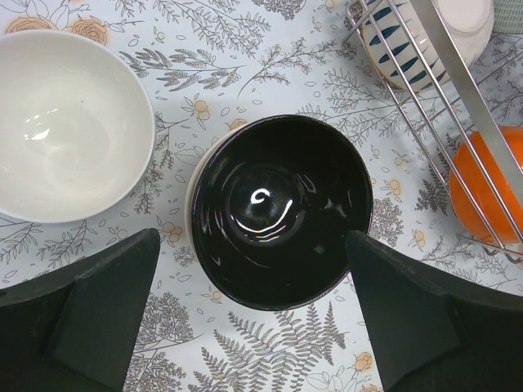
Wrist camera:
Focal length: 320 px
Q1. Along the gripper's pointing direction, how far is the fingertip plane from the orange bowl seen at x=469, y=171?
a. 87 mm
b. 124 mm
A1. b

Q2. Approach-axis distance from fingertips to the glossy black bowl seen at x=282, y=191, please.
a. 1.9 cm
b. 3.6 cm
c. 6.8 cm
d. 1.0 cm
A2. c

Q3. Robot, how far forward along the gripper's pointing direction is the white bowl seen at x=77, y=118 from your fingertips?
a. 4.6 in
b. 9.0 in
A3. a

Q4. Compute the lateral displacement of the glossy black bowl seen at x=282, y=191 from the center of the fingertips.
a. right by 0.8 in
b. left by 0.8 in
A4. a

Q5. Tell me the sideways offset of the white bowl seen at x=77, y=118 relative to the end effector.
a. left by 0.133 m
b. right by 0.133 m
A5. a

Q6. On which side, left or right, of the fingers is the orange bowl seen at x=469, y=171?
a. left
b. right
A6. b

